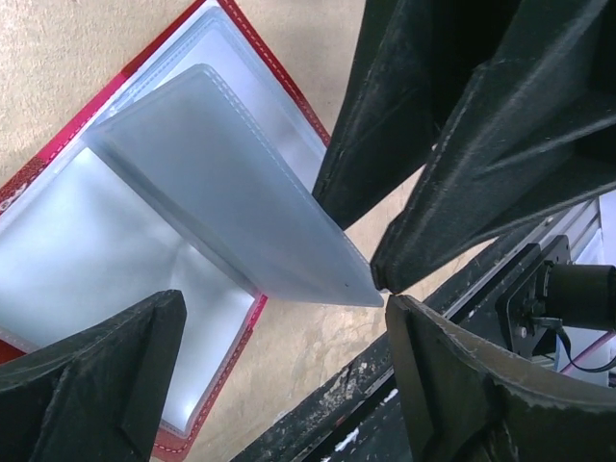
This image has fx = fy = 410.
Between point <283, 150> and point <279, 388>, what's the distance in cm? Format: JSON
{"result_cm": 11.3}
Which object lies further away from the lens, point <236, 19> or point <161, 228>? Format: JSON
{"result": "point <236, 19>"}
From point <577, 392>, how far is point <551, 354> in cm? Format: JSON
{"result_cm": 39.8}
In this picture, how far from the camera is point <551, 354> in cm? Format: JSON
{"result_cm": 39.7}
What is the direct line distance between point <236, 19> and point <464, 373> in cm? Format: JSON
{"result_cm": 16.9}
